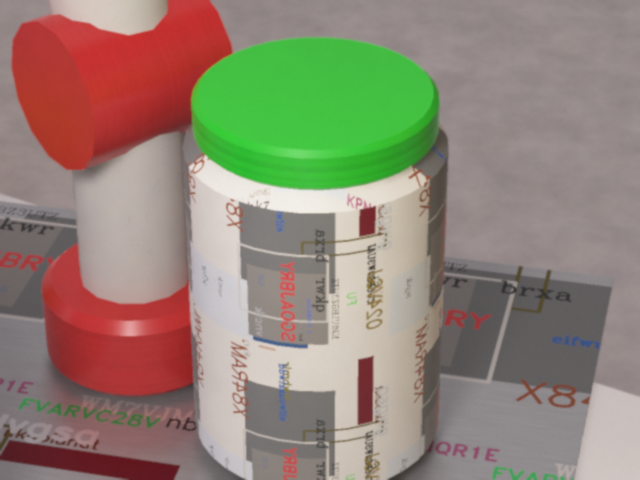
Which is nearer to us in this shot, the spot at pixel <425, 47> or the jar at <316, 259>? the jar at <316, 259>
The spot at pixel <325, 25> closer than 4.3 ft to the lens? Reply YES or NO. NO
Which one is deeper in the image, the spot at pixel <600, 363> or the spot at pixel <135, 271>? the spot at pixel <600, 363>
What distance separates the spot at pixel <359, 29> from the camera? about 8.9 ft
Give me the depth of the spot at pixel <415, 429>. about 2.3 ft
